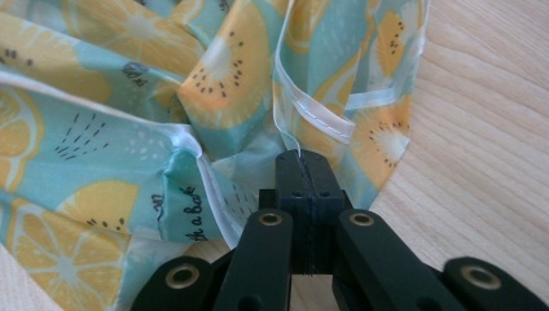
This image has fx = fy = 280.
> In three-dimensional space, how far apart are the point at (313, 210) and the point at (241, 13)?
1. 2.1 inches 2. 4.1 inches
2
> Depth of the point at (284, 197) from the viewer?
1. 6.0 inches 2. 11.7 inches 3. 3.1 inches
3
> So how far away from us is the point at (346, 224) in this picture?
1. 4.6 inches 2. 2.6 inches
2
